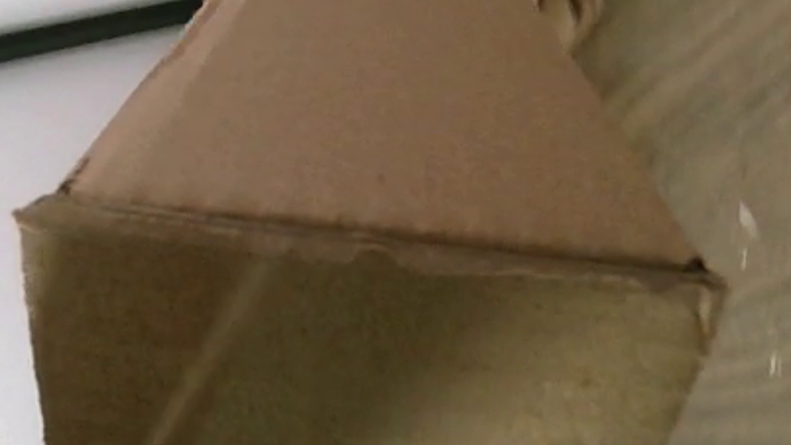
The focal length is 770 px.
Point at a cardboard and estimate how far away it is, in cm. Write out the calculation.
Position in the image: (374, 312)
Opposite edges: (28, 292), (719, 292)
Apparent span = 719 - 28 = 691 px
Actual span: about 4.9 cm
Depth = focal length * actual span / apparent span = 770 * 4.9 / 691 = 5.5 cm
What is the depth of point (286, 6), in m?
0.09
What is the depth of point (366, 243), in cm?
5.4
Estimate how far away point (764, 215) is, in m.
0.31
